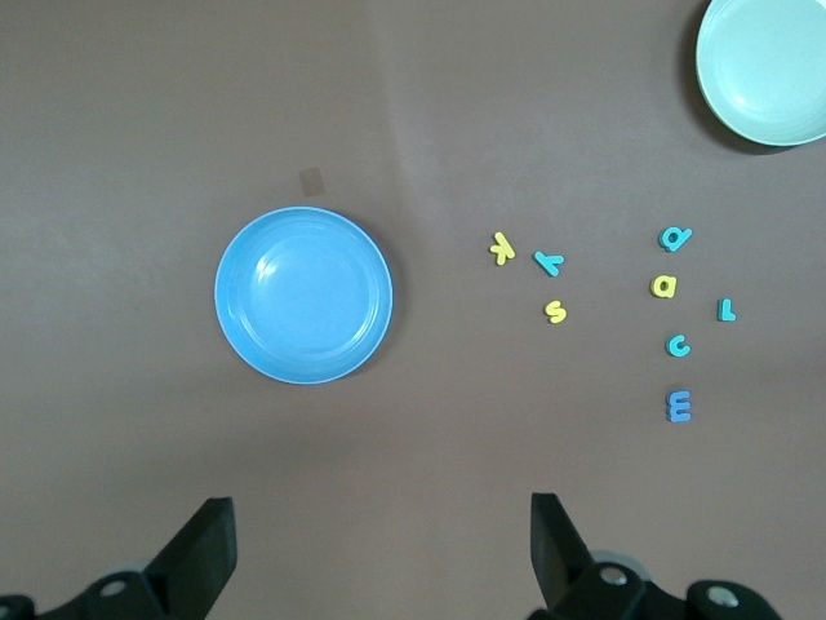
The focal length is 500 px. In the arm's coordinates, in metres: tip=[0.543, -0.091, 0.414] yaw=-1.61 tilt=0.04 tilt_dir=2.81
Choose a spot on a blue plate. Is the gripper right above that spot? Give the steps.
Blue plate: pixel (302, 314)
Spot straight below the gripper: (413, 322)
Gap right in the image ~ -0.127 m
Gap up in the image ~ 0.012 m
Image right, in the arm's axes = (cos(yaw), sin(yaw)) = (cos(-1.61), sin(-1.61)) = (-0.039, -0.999)
Image up, in the arm's axes = (-sin(yaw), cos(yaw)) = (0.999, -0.039)
Move = gap right * image right + gap up * image up = -0.127 * (-0.039, -0.999) + 0.012 * (0.999, -0.039) = (0.017, 0.126) m
Goal = tip + move = (0.543, -0.091) + (0.017, 0.126) = (0.560, 0.035) m
Length of the move = sqrt(0.017**2 + 0.126**2) = 0.127 m
Lined up (within 0.02 m)? 0.127 >= 0.02, so no
